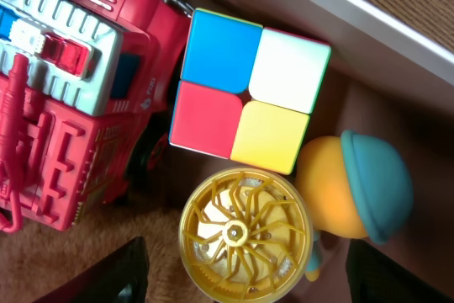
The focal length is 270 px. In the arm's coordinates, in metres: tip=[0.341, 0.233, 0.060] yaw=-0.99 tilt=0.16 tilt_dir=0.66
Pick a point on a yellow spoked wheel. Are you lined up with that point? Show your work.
Yellow spoked wheel: pixel (245, 225)
Spot straight below the gripper: (249, 241)
Error right in the picture ≈ -0.001 m
Error up in the picture ≈ 0.006 m
Picture right, in the arm's axes = (cos(yaw), sin(yaw)) = (cos(-0.99), sin(-0.99)) = (0.549, -0.836)
Picture up, in the arm's axes = (-sin(yaw), cos(yaw)) = (0.836, 0.549)
Move = error right × picture right + error up × picture up = -0.001 × (0.549, -0.836) + 0.006 × (0.836, 0.549) = (0.004, 0.004) m
Target = tip + move = (0.341, 0.233) + (0.004, 0.004) = (0.345, 0.237) m
Length of the move = √(0.004² + 0.004²) = 0.006 m
Lined up (within 0.02 m)? 0.006 < 0.02, so yes
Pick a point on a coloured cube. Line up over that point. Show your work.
Coloured cube: pixel (208, 108)
Spot straight below the gripper: (249, 241)
Error right in the picture ≈ -0.016 m
Error up in the picture ≈ 0.047 m
Picture right, in the arm's axes = (cos(yaw), sin(yaw)) = (cos(-0.99), sin(-0.99)) = (0.549, -0.836)
Picture up, in the arm's axes = (-sin(yaw), cos(yaw)) = (0.836, 0.549)
Move = error right × picture right + error up × picture up = -0.016 × (0.549, -0.836) + 0.047 × (0.836, 0.549) = (0.031, 0.039) m
Target = tip + move = (0.341, 0.233) + (0.031, 0.039) = (0.372, 0.272) m
Length of the move = √(0.031² + 0.039²) = 0.050 m
Lined up before moving (within 0.02 m)? 0.050 ≥ 0.02, so no
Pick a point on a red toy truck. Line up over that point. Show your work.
Red toy truck: pixel (76, 133)
Spot straight below the gripper: (249, 241)
Error right in the picture ≈ -0.056 m
Error up in the picture ≈ 0.042 m
Picture right, in the arm's axes = (cos(yaw), sin(yaw)) = (cos(-0.99), sin(-0.99)) = (0.549, -0.836)
Picture up, in the arm's axes = (-sin(yaw), cos(yaw)) = (0.836, 0.549)
Move = error right × picture right + error up × picture up = -0.056 × (0.549, -0.836) + 0.042 × (0.836, 0.549) = (0.004, 0.070) m
Target = tip + move = (0.341, 0.233) + (0.004, 0.070) = (0.345, 0.303) m
Length of the move = √(0.004² + 0.070²) = 0.070 m
Lined up before moving (within 0.02 m)? 0.070 ≥ 0.02, so no
